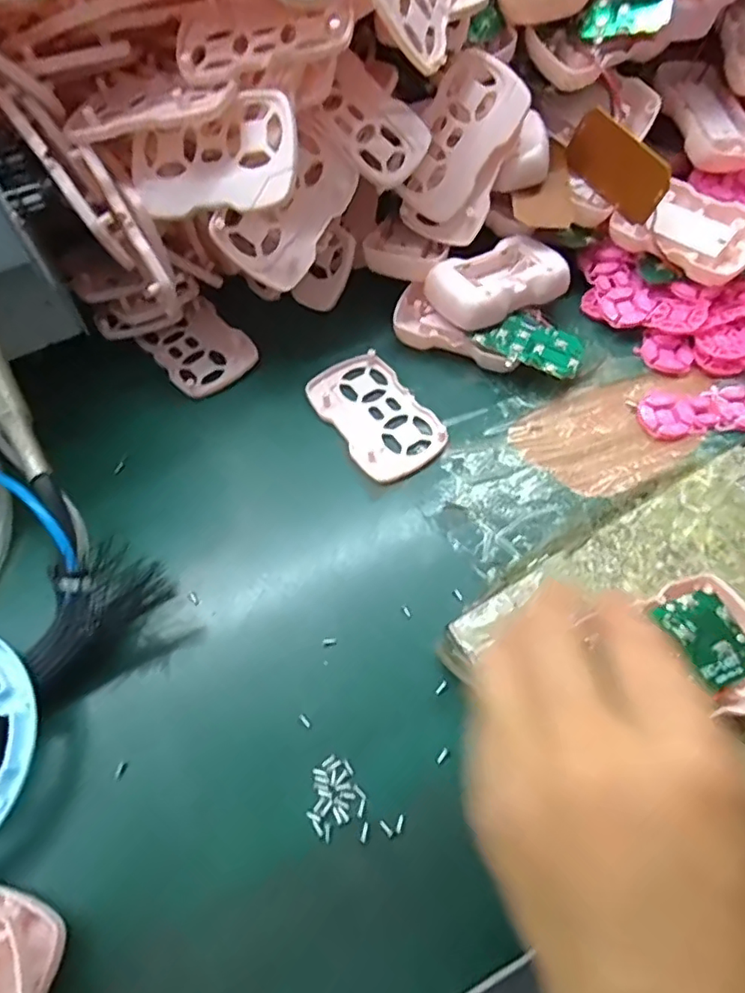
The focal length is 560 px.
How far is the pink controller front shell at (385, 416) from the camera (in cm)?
33.8
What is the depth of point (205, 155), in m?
0.28
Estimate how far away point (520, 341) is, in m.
0.34
